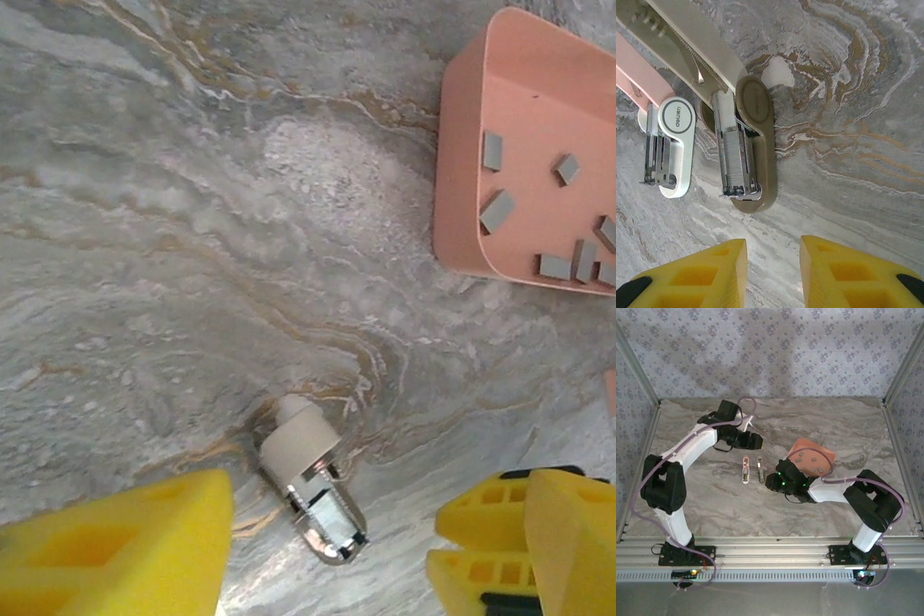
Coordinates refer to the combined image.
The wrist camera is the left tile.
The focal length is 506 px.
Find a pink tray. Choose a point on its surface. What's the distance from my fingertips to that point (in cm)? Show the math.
Where the fingertips would meet: pixel (378, 498), depth ≈ 9.3 cm
Pink tray: pixel (462, 192), depth ≈ 23.6 cm
Ahead = object depth − fingertip depth = 23.6 − 9.3 = 14.3 cm
Right of the fingertips ≈ 4.1 cm
Down from the fingertips ≈ -8.9 cm
Distance = √(ahead² + right² + down²) = √(14.3² + 4.1² + (-8.9)²) = 17.3 cm
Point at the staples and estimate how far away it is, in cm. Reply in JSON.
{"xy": [560, 266], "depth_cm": 30.4}
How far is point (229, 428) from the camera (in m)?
0.213
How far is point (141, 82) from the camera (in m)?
0.198
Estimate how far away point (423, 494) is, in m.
0.261
